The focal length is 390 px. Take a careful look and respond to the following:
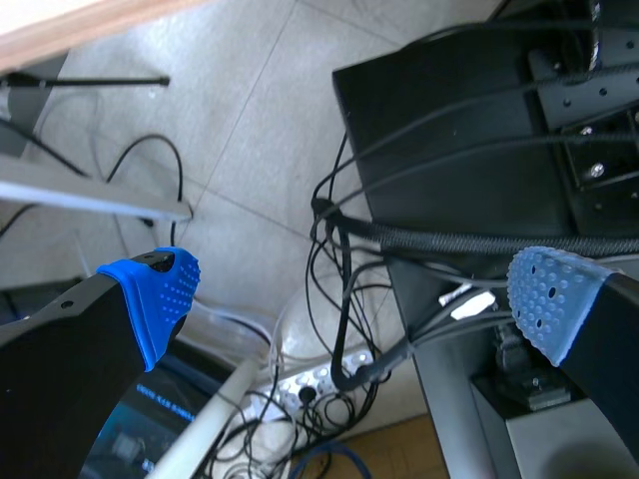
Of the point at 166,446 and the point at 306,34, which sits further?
the point at 306,34

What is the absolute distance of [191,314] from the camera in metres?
0.87

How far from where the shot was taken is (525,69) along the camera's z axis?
327mm

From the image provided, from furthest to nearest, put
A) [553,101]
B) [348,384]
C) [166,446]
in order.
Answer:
[166,446], [348,384], [553,101]

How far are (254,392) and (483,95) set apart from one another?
67.4cm

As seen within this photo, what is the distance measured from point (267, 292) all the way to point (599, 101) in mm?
698

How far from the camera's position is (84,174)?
899mm

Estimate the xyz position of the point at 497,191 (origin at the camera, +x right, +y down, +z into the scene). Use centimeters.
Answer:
(14.9, -4.8, 33.3)

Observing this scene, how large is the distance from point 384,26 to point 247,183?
1.480 ft

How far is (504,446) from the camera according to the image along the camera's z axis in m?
0.28

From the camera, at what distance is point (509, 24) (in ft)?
1.04

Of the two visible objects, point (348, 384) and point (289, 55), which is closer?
point (348, 384)

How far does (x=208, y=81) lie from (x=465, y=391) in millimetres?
819

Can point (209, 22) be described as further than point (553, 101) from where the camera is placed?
Yes

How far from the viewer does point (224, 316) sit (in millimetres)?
866

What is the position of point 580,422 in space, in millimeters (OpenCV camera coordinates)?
(172, 117, 258)

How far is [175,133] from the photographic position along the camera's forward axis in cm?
88.1

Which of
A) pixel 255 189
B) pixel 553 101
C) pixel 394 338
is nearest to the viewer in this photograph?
pixel 553 101

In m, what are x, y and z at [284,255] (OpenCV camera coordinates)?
(-0.085, 0.019, 0.873)

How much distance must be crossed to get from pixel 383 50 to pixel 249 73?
0.978 feet

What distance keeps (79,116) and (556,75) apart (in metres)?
0.96

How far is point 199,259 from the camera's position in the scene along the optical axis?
88.7 centimetres

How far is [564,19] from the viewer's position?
0.985 feet
